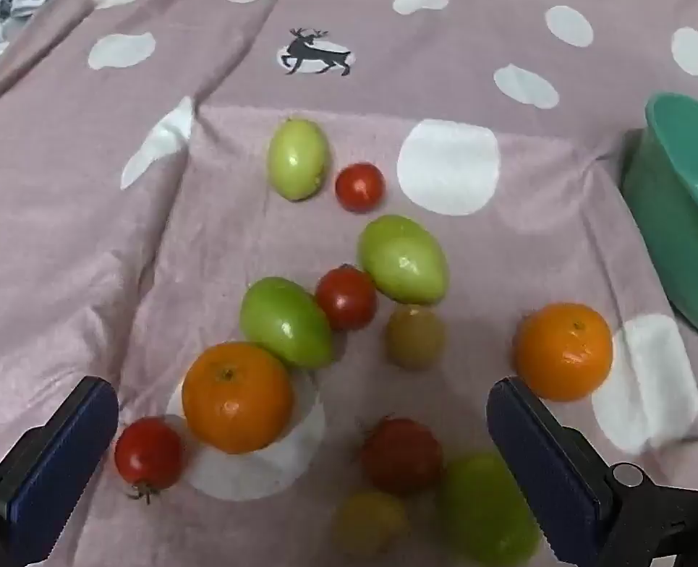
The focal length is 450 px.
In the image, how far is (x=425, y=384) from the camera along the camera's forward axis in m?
0.198

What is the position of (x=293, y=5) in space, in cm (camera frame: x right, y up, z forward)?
(-5.6, 31.0, 42.5)

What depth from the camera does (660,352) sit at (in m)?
0.187

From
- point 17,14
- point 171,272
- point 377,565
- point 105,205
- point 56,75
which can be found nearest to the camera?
point 377,565

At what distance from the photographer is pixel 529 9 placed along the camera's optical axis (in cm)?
44.9

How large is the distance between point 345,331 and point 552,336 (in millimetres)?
95

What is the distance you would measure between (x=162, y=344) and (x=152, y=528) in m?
0.083

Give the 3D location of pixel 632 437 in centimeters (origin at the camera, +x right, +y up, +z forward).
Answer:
(14.4, -7.9, 18.2)

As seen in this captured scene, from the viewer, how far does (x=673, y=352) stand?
18.3 centimetres

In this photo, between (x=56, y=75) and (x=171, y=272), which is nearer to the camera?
(x=171, y=272)

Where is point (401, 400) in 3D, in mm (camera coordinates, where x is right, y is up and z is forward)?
(24, -52, 192)

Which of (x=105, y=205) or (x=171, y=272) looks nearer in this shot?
(x=171, y=272)

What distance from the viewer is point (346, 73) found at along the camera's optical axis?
334mm

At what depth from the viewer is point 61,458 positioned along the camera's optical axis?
0.236 ft

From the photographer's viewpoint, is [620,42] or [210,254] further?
[620,42]

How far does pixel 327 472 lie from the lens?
17.0 cm

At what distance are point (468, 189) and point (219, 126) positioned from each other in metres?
0.161

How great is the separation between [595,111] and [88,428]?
455mm

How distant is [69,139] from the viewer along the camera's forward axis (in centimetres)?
26.5

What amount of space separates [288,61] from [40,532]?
14.69 inches

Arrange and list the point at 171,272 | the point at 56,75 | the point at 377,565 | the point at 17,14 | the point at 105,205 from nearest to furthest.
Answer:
the point at 377,565 → the point at 171,272 → the point at 105,205 → the point at 56,75 → the point at 17,14

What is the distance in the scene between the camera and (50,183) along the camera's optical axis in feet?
0.785

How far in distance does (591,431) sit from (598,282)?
0.086 meters
